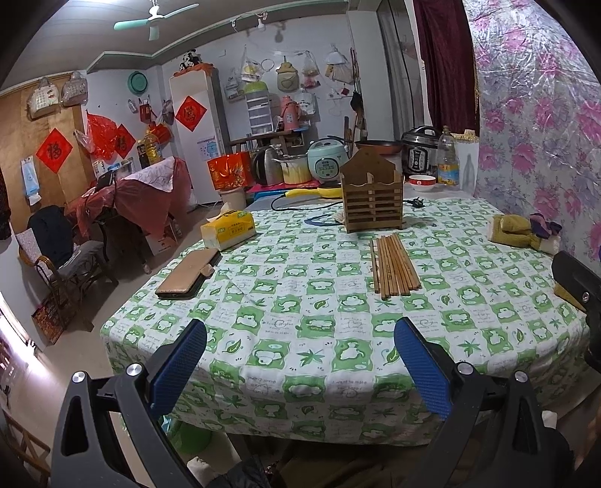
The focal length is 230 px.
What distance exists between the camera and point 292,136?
7.066ft

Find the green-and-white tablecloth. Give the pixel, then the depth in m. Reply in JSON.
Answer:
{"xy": [301, 300], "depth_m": 0.337}

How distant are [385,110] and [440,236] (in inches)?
87.34

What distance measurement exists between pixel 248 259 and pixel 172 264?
0.659ft

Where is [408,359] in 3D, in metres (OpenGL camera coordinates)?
(0.050, -0.048, -0.092)

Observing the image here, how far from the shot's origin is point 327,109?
7.325ft

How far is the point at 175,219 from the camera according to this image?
6.526 ft

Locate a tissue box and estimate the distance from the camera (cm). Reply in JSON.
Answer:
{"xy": [227, 230], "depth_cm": 53.8}

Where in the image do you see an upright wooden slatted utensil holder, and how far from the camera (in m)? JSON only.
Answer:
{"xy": [372, 199], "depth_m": 0.513}

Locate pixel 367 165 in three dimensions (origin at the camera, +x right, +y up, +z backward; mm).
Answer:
(164, 225, -527)

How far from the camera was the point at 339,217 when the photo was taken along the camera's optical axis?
613 mm

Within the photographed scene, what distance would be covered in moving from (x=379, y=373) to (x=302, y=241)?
37.3 centimetres

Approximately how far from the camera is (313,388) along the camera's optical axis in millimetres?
209

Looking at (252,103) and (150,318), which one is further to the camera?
(252,103)

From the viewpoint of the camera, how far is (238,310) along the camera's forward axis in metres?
0.323

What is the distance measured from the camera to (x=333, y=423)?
223 mm

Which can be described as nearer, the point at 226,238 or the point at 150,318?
the point at 150,318

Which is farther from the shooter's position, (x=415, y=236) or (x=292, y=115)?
(x=292, y=115)

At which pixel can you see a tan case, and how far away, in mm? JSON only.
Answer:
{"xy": [190, 274], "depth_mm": 412}

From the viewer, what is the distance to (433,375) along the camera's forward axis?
6.9cm

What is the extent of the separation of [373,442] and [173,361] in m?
0.302
